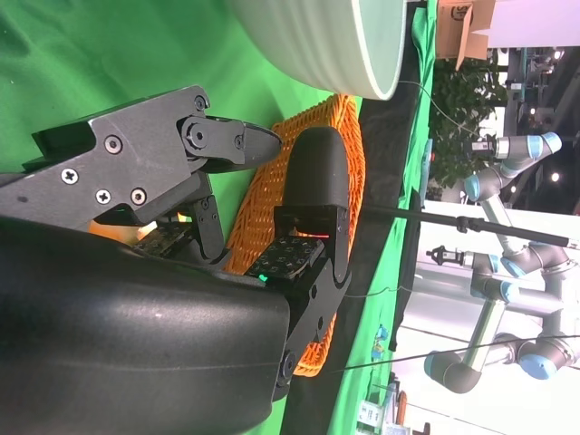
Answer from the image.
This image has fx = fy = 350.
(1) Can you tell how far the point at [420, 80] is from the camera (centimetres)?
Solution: I'd estimate 106 centimetres.
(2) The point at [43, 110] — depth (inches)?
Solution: Approximately 7 inches.
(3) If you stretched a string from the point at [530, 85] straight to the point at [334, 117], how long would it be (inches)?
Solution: Somewhere around 223 inches.
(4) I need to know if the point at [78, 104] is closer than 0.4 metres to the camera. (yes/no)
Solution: Yes
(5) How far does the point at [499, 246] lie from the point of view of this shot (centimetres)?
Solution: 160 centimetres or so.
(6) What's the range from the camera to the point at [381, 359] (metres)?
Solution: The depth is 0.93 metres.
